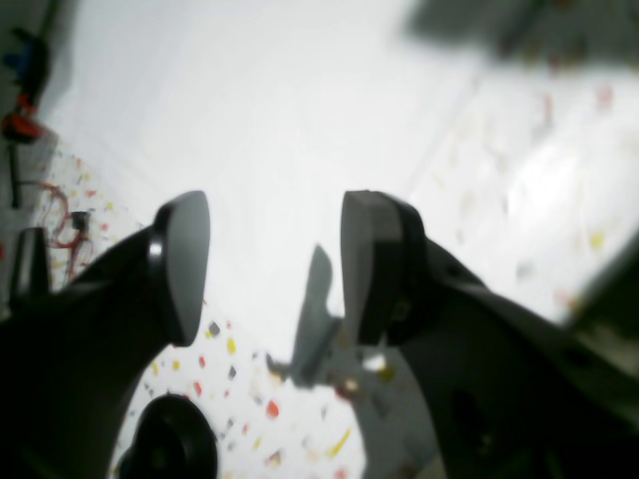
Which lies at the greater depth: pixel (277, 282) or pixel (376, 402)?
The more distant is pixel (277, 282).
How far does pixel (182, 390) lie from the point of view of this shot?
Looks like 32.2cm.
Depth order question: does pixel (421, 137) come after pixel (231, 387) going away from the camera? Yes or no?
no
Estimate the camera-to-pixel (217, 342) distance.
30.2cm or so.
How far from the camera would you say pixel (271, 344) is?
Depth: 27.3cm.
